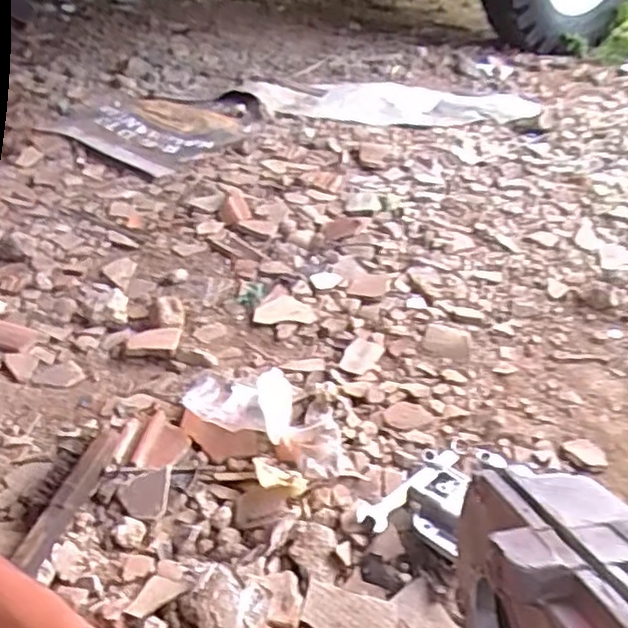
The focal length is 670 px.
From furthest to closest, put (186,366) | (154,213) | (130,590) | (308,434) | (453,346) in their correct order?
(154,213), (453,346), (186,366), (308,434), (130,590)

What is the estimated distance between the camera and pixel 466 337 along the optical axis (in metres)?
1.056

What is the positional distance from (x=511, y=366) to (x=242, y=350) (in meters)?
0.408

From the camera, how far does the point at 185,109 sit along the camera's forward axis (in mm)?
1702

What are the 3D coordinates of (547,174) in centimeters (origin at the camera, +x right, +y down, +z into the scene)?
(54.6, -32.6, 157.2)

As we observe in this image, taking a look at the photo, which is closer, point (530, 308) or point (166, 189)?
point (530, 308)

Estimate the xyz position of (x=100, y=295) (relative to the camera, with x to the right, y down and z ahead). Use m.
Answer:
(-0.328, -0.028, 1.033)

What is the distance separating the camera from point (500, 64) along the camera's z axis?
2.288m

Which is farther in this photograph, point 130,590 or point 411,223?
point 411,223

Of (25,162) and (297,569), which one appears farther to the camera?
(25,162)

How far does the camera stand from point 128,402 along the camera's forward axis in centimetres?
86.8

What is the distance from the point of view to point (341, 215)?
1319 mm

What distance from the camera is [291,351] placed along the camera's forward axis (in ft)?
3.276

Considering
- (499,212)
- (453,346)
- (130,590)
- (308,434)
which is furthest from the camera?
(499,212)

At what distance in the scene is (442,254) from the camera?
1237mm

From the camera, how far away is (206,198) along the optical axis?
131.6cm

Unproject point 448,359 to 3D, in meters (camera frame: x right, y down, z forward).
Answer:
(0.203, 0.069, 1.014)

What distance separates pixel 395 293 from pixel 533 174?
0.647 metres

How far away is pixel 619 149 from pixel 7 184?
1.508m

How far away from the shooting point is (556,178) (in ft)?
5.093

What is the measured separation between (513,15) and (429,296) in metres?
1.751

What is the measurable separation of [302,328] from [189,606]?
0.477 m

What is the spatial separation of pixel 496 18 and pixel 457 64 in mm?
559
